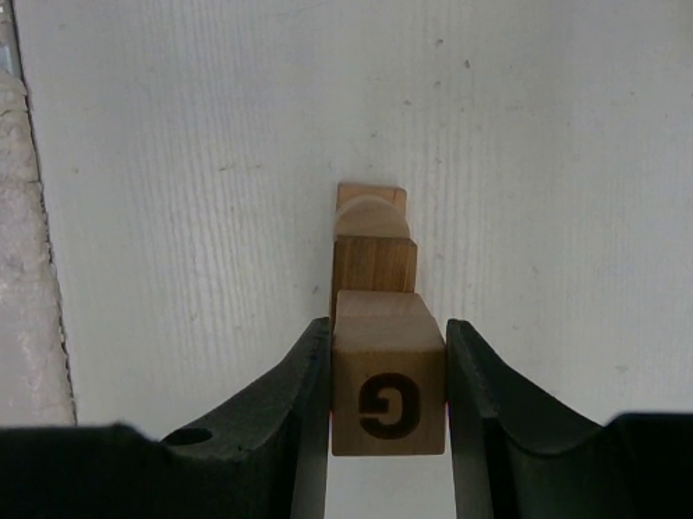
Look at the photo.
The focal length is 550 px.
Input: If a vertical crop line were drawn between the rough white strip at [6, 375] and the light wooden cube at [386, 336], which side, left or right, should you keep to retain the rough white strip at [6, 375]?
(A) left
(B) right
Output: A
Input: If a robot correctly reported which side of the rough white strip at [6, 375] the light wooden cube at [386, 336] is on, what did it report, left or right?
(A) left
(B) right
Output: B
